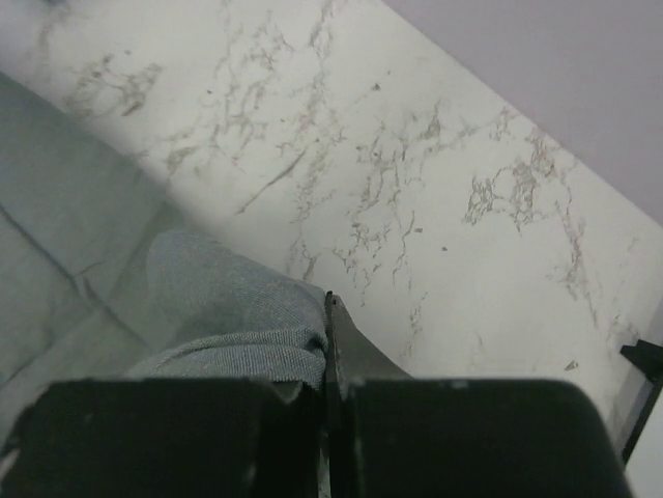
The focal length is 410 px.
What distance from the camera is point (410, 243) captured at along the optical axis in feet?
1.148

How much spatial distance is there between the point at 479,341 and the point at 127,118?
35.5cm

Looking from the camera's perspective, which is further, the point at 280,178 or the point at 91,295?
the point at 280,178

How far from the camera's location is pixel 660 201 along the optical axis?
0.369 metres

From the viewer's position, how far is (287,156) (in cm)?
35.9

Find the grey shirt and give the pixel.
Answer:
[229, 301]

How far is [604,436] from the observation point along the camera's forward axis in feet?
0.106

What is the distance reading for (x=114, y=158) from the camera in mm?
339

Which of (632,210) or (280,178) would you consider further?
(632,210)

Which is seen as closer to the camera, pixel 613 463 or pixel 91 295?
pixel 613 463

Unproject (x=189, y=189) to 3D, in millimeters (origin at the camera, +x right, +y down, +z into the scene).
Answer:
(-118, -51, 339)

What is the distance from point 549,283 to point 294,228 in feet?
0.751

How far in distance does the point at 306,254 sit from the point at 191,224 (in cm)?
9.8

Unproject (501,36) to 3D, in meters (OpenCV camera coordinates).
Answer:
(0.155, -0.192, 0.362)

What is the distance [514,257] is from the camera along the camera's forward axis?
358mm

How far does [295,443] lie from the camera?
0.052 meters

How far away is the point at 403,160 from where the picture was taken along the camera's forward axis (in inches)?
14.65

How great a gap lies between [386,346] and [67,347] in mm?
239
